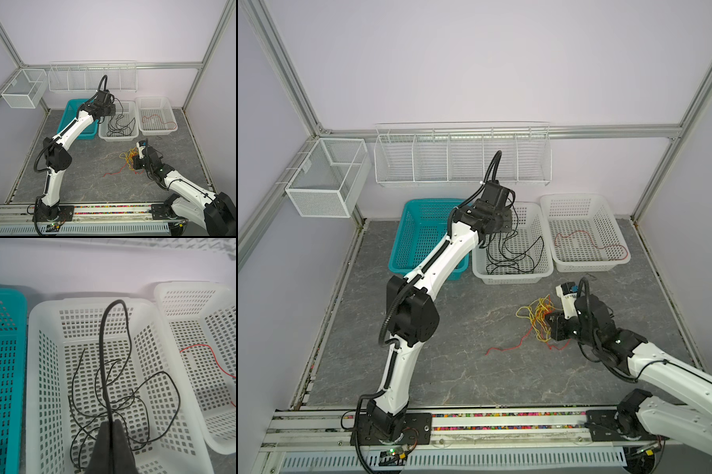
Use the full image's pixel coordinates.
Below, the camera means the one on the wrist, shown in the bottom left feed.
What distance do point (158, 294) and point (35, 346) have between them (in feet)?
0.944

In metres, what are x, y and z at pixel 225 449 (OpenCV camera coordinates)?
(0.175, 0.143, 0.233)

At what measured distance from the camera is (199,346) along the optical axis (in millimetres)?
427

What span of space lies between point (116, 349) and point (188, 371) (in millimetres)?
207

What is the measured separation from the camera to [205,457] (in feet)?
0.717

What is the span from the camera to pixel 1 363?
279mm

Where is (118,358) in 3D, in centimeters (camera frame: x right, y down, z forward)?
(0.0, 0.6, 34.6)

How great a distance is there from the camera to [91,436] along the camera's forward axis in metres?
0.078

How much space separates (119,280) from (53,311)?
0.168 m

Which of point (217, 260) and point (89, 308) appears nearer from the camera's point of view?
point (89, 308)

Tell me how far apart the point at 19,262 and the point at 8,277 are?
0.138 feet

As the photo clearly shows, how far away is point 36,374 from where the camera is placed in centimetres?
20.9

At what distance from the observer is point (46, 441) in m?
0.207

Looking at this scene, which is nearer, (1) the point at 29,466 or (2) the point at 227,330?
(1) the point at 29,466

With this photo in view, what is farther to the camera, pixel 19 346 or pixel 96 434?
pixel 96 434

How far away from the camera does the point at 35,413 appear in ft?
0.623

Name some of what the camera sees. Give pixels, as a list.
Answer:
- black cable (102, 352)
- red cable (223, 370)

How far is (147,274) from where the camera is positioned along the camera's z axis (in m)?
0.323
